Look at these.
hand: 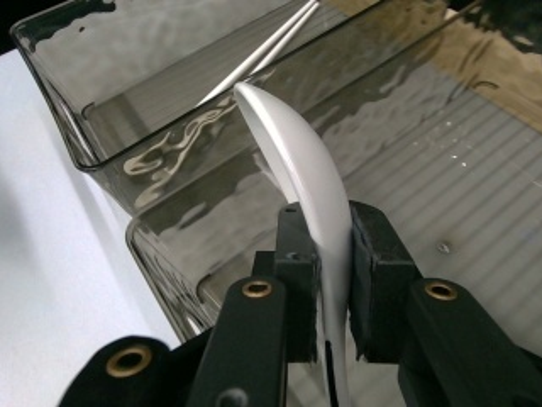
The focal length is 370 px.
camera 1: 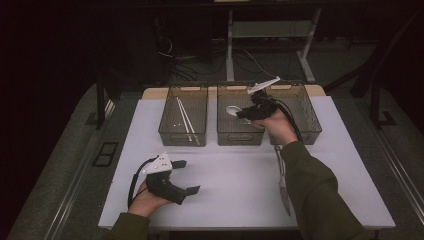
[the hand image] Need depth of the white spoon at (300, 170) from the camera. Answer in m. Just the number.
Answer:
0.092
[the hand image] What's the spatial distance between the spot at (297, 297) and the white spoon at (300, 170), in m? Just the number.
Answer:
0.032
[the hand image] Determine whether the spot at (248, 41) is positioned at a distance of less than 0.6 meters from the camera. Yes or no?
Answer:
yes
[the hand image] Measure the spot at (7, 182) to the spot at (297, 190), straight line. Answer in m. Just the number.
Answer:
0.288
